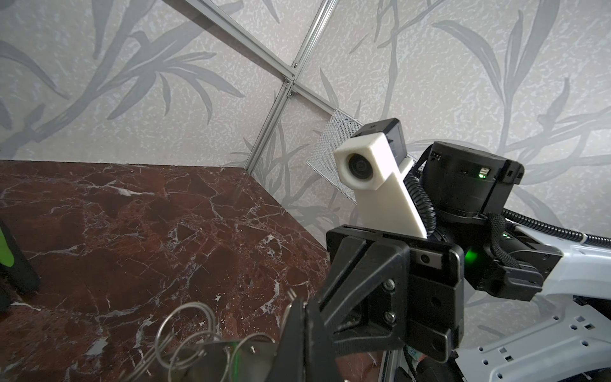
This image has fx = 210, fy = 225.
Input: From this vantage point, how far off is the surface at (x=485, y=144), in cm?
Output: 55.8 centimeters.
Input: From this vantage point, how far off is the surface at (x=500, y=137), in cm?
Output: 54.3 centimeters.
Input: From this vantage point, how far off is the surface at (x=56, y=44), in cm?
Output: 36.2 centimeters.
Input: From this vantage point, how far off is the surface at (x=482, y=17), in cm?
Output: 54.8 centimeters.
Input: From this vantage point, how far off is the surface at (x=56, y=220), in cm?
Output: 33.8 centimeters.
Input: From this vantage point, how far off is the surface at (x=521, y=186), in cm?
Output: 53.0 centimeters.
